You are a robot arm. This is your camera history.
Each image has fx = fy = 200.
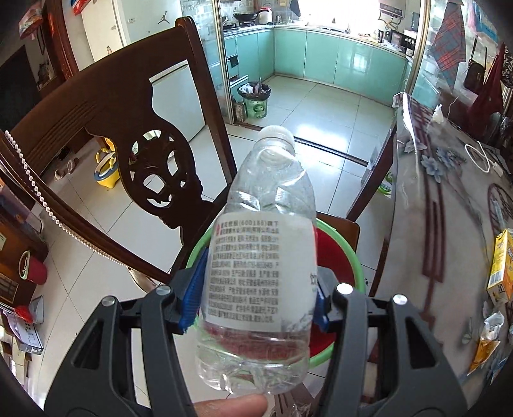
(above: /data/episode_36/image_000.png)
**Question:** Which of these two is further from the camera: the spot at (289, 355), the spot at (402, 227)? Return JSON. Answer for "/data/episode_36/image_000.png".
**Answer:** {"value": "spot at (402, 227)"}

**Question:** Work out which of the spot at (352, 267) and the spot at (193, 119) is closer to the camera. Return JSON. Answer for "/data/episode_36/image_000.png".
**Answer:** {"value": "spot at (352, 267)"}

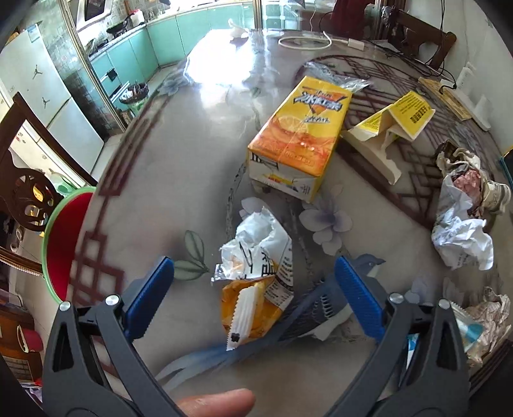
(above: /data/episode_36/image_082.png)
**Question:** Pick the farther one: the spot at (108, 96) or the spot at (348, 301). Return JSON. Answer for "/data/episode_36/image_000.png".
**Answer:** {"value": "spot at (108, 96)"}

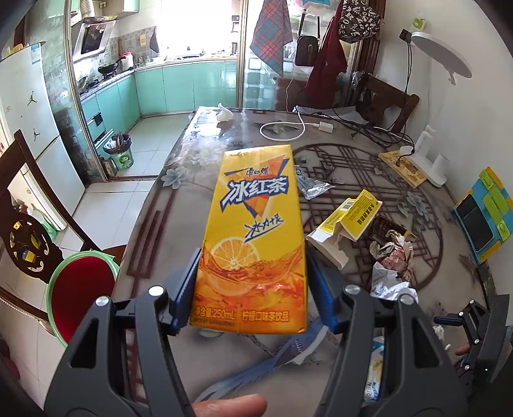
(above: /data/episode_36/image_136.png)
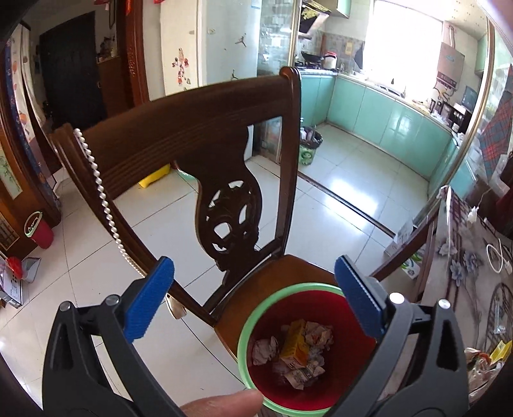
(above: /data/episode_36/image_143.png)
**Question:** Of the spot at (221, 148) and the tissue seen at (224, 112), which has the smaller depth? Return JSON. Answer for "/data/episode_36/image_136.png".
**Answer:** {"value": "spot at (221, 148)"}

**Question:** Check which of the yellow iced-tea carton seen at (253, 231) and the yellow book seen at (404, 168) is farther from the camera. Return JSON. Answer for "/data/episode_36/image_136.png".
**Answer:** {"value": "yellow book"}

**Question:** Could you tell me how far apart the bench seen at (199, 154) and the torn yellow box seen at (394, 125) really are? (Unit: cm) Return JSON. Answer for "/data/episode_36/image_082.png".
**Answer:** {"value_cm": 19}

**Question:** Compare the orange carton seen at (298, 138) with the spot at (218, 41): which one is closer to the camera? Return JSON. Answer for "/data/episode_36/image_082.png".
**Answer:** {"value": "orange carton seen at (298, 138)"}

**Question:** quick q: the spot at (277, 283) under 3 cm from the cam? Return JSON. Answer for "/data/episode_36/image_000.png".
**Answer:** {"value": false}

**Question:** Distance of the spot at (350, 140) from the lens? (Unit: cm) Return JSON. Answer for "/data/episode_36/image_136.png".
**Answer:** {"value_cm": 55}

